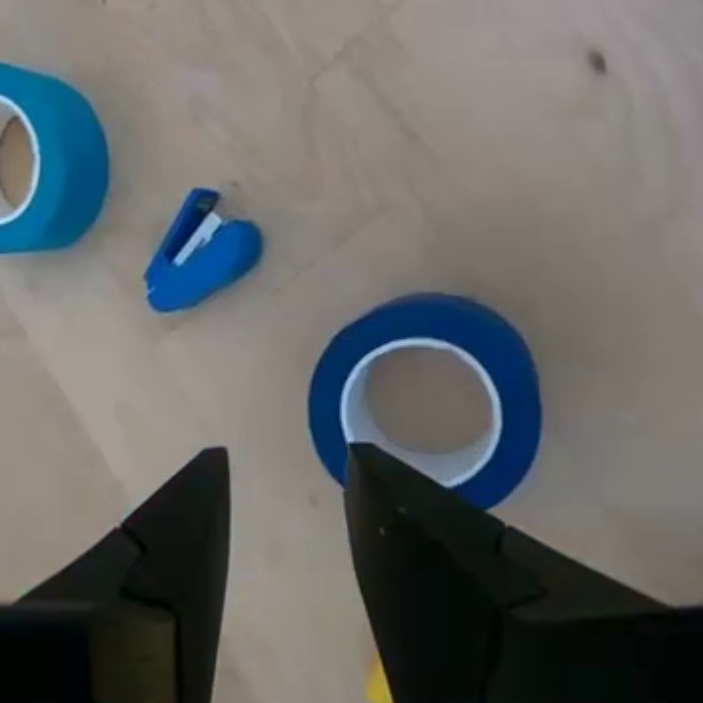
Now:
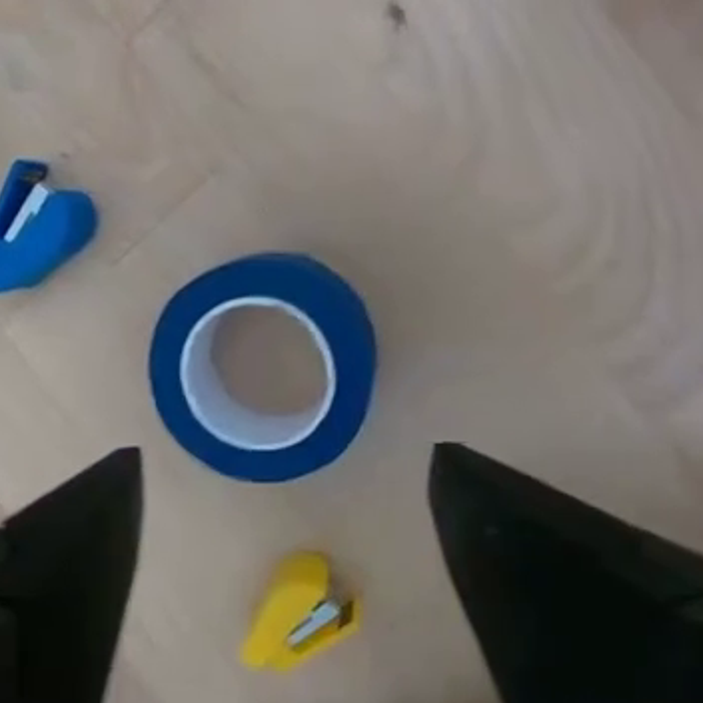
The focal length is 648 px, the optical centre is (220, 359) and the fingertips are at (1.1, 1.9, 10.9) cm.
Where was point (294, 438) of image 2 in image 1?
[455, 480]
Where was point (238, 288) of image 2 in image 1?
[408, 328]
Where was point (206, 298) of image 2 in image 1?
[375, 335]
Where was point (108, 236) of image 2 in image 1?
[271, 265]
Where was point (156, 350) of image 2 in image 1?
[318, 382]
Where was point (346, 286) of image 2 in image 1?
[515, 333]
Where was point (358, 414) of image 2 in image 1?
[525, 460]
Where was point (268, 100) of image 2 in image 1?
[450, 144]
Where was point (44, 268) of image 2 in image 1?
[207, 292]
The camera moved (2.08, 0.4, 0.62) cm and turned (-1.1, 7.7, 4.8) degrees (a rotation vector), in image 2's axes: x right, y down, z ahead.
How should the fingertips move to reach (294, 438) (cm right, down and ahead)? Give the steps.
Same point in image 1: (455, 480)
Lens distortion: small
With the camera's turn undone = (455, 480) rotated by (1.1, -7.7, -4.8) degrees = (368, 447)
Shift in x = 368 − 294 = 74 px
Pixels from centre = 368 − 220 = 148 px
Depth = (focal length × move right − pixels from centre × move ahead) / shift = (648 × 2.08 − 148 × 0.62) / 74 = (1347.84 − 91.76) / 74 = 1256.08 / 74 = 17.0 cm
Right of the camera = (x − centre x) × depth / focal length = (294 − 220) × 17.0 / 648 = 1.9 cm
Down from the camera = (y − centre y) × depth / focal length = (438 − 359) × 17.0 / 648 = 2.1 cm
Offset = (right, down, depth) − fingertips = (1.9, 2.1, 17.0) − (1.1, 1.9, 10.9) = (0.8, 0.2, 6.1) cm
Between the fingers? no
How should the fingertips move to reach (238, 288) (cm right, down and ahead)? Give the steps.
Same point in image 1: (408, 328)
Lens distortion: small
With the camera's turn undone = (408, 328) rotated by (1.1, -7.7, -4.8) degrees = (313, 305)
Shift in x = 313 − 238 = 75 px
Pixels from centre = 313 − 220 = 93 px
Depth = (focal length × move right − pixels from centre × move ahead) / shift = (648 × 2.08 − 93 × 0.62) / 75 = (1347.84 − 57.66) / 75 = 1290.18 / 75 = 17.2 cm
Right of the camera = (x − centre x) × depth / focal length = (238 − 220) × 17.2 / 648 = 0.5 cm
Down from the camera = (y − centre y) × depth / focal length = (288 − 359) × 17.2 / 648 = -1.9 cm
Offset = (right, down, depth) − fingertips = (0.5, -1.9, 17.2) − (1.1, 1.9, 10.9) = (-0.6, -3.8, 6.3) cm
Between the fingers? no
